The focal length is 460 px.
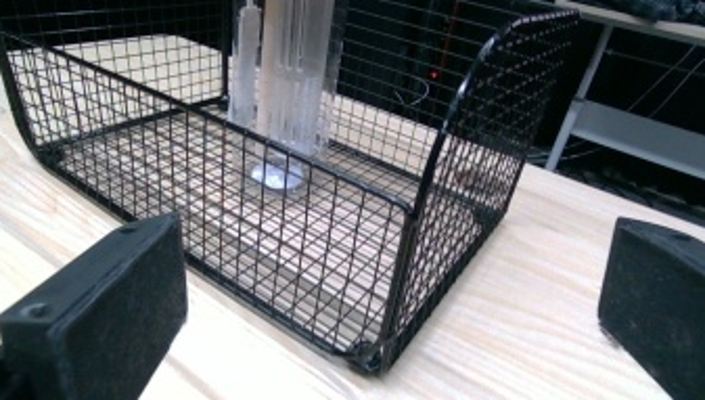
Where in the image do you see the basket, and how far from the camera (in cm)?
(385,348), 21.2 cm

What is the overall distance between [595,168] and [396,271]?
213.0cm

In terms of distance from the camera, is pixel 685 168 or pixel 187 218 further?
pixel 685 168

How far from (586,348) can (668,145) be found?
1.778 meters

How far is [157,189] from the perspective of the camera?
0.339 meters

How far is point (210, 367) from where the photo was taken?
8.70 inches

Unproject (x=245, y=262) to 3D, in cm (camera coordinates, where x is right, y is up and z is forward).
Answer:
(-6.7, -3.9, 28.6)

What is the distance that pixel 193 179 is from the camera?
360 millimetres

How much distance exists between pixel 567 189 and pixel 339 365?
32.1 centimetres

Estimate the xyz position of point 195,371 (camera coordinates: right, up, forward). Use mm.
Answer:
(-76, -83, 218)

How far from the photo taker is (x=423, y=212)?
0.178m

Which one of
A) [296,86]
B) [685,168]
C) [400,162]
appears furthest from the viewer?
[685,168]

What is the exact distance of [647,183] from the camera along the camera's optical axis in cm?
194.9

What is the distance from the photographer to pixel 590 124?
5.924ft

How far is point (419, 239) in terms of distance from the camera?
0.195 meters

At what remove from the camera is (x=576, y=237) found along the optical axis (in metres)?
0.375

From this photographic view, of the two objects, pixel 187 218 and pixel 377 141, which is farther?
pixel 377 141

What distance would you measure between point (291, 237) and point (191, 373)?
0.116 meters
